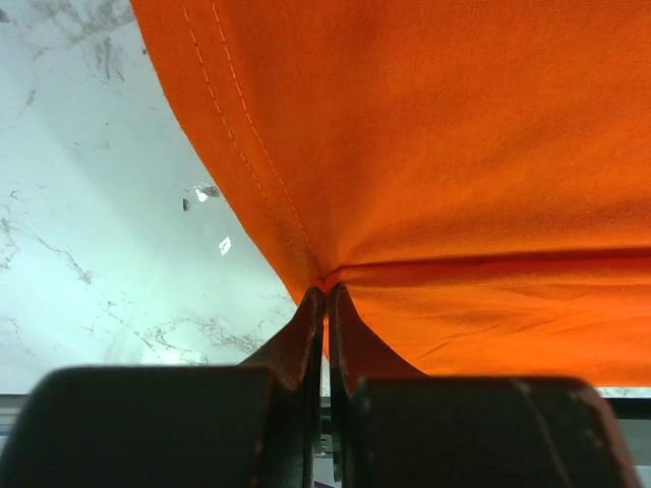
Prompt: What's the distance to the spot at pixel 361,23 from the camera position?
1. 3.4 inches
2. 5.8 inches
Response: 1

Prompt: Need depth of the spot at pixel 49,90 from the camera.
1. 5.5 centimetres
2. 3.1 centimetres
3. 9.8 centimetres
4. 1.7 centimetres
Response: 3

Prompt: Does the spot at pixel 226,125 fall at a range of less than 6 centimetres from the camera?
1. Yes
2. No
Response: 2

